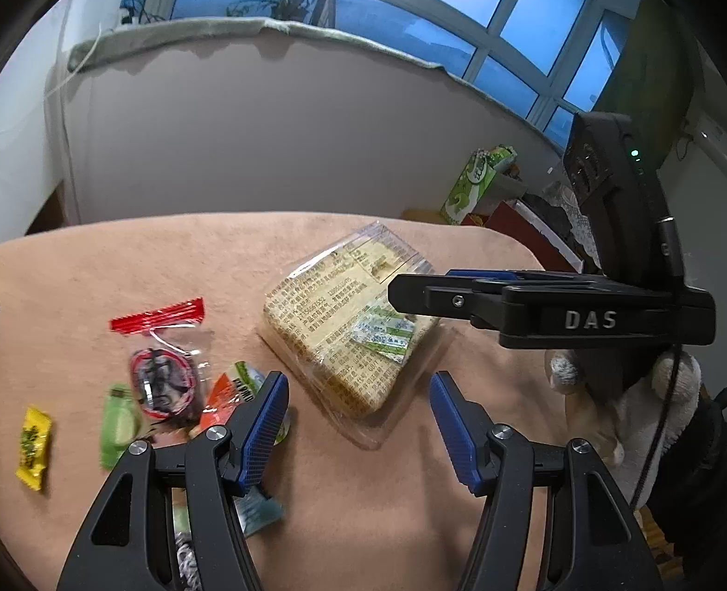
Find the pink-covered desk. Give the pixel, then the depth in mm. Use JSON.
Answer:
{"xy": [133, 273], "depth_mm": 148}

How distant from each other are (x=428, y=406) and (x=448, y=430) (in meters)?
0.078

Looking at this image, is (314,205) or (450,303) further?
(314,205)

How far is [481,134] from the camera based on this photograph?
695mm

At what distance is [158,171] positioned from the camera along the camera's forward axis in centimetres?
46.6

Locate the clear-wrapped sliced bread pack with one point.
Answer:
(347, 329)

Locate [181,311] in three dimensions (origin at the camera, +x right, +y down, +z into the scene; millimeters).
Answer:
(-94, 8, 127)

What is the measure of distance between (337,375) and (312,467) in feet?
0.161

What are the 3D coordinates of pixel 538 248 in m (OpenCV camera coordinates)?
(0.470, -0.128, 0.654)

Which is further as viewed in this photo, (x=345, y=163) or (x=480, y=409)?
(x=345, y=163)

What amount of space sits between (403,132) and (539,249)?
1.538 ft

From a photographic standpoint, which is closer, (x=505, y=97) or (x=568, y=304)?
(x=568, y=304)

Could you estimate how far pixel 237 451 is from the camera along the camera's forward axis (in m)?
0.068

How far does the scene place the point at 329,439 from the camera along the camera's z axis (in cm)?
13.2

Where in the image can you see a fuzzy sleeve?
(643,398)

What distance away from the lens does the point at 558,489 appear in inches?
2.13

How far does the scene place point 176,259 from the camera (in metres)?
0.168

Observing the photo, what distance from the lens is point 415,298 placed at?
0.131m

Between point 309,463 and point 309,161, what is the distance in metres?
0.642

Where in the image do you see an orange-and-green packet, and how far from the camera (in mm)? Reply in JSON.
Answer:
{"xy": [235, 389], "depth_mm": 110}

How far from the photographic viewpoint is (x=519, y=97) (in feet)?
4.469
